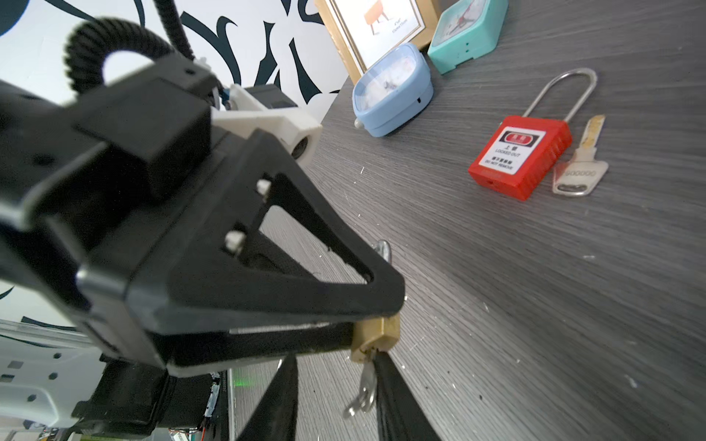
The spot at [302, 219] is how far from the camera?
[1] 16.7 in
[2] 3.8 in
[3] 8.0 in
[2]
What's the camera depth reading for the spot at [49, 164]?
[1] 3.5 in
[2] 1.8 in
[3] 7.1 in
[4] 14.2 in
[2]
Can you tell me whether the spot at [164, 262] or the spot at [547, 423] is closer to the camera?
[1] the spot at [547, 423]
[2] the spot at [164, 262]
[2]
Let me know the depth of the spot at [532, 427].
[1] 6.6 in
[2] 4.7 in
[2]
